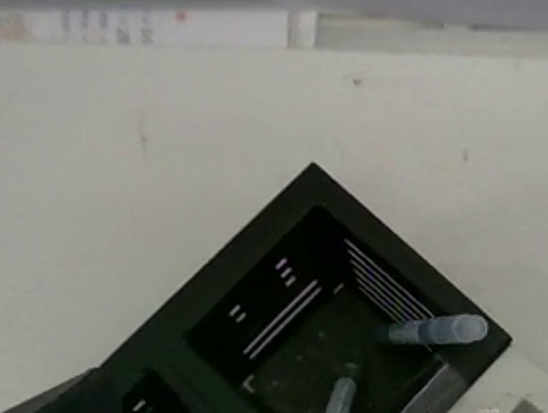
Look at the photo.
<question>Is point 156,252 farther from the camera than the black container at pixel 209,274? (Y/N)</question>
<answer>Y</answer>
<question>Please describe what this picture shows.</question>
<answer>A black open-topped container with slotted sides rests on a whitish surface, with two translucent, bluish-grey cylindrical objects in it.</answer>
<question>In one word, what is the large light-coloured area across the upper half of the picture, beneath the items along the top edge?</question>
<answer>Surface</answer>
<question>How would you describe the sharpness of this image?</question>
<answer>Slightly blurry and grainy</answer>
